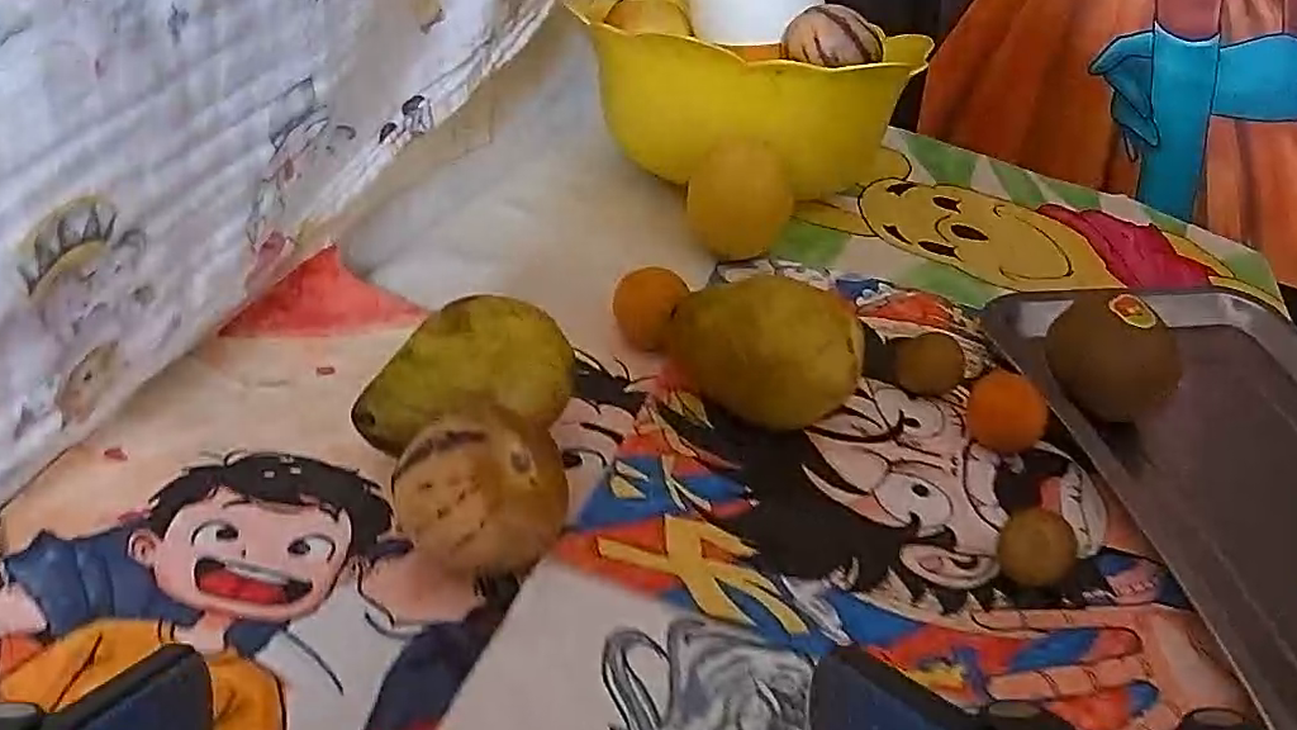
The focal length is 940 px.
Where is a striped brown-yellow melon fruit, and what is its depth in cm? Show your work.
Position in the image: (478, 493)
Endpoints: (406, 449), (558, 535)
Size in the image = sqrt((558 - 406)**2 + (535 - 449)**2) = 175 px
True size ~ 4.8 cm
Distance from the camera = focal length * true size / size in the image = 940 * 4.8 / 175 = 25.8 cm
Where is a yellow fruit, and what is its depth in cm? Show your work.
Position in the image: (739, 200)
Endpoints: (698, 167), (782, 230)
Size in the image = sqrt((782 - 698)**2 + (230 - 167)**2) = 105 px
True size ~ 5.1 cm
Distance from the camera = focal length * true size / size in the image = 940 * 5.1 / 105 = 45.7 cm
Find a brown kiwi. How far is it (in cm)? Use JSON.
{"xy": [1111, 350], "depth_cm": 32.9}
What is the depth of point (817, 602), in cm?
26.2
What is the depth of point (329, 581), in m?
0.266
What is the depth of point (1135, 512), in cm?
28.2
